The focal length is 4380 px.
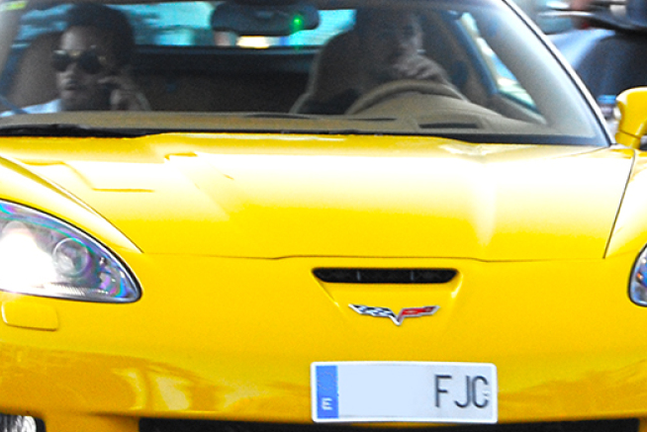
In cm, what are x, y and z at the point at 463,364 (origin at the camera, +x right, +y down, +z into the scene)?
(24, 25, 737)

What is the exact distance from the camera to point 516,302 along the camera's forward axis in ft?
24.9

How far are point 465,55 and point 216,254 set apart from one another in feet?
9.80

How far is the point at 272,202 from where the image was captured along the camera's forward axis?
8009 millimetres

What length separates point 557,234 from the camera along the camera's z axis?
801cm

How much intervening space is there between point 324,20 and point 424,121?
0.54 meters

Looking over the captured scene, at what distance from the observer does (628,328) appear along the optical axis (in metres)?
7.62

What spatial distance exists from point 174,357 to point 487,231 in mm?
891

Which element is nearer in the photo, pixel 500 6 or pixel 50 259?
pixel 50 259

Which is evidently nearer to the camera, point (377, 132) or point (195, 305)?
point (195, 305)

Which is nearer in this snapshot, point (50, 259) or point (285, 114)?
point (50, 259)

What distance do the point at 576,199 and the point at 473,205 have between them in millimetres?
260

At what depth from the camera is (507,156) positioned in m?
9.11

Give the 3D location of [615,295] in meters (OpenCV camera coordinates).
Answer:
(0.52, 0.14, 7.75)

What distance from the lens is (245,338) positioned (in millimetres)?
7326

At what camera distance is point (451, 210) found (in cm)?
813

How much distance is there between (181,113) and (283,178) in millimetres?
1607

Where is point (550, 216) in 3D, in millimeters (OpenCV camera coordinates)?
(423, 0, 8168)

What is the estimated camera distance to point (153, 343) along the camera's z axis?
7.32 m

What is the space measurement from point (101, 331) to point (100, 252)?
328 mm

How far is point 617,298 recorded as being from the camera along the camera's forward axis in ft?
25.4
